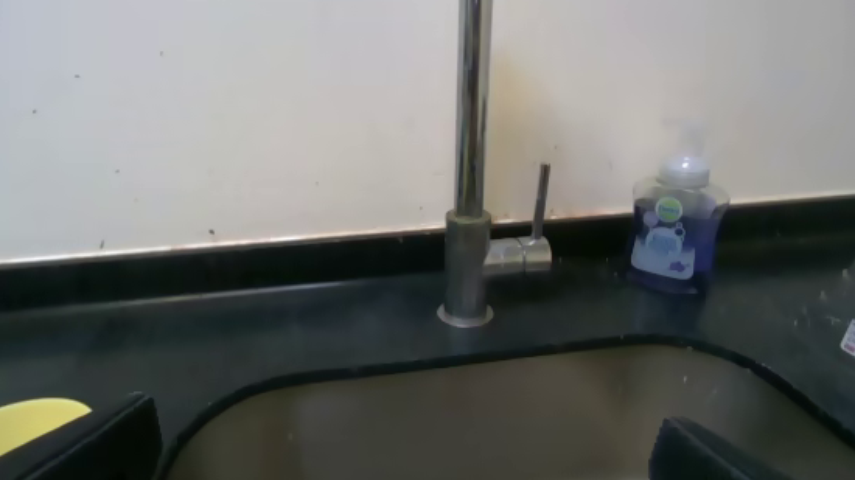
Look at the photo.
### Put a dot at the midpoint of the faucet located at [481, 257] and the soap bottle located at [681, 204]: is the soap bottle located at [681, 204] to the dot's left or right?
right

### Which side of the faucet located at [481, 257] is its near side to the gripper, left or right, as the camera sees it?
left

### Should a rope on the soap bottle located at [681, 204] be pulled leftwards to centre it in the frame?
yes

